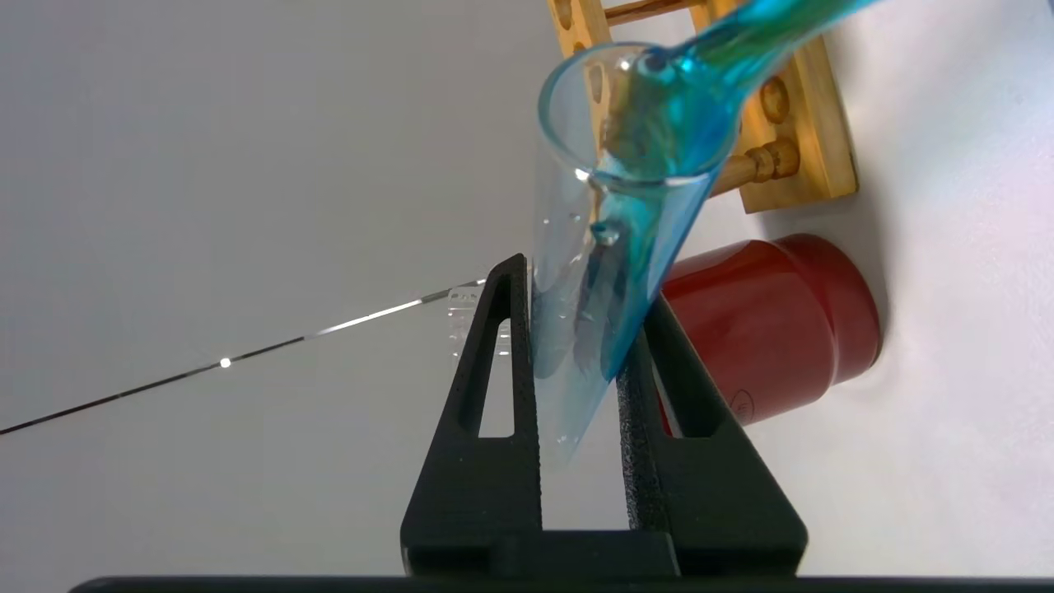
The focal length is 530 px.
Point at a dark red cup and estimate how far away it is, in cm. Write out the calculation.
Position in the image: (770, 299)
Edges: (739, 244), (823, 392)
Size in the image = √((823 - 739)² + (392 - 244)²) = 170 px
Real size ≈ 7.3 cm
Distance from the camera = focal length · real size / size in the image = 530 · 7.3 / 170 = 22.8 cm
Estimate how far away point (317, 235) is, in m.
0.40
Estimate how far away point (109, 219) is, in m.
0.38
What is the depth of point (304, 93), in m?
0.39
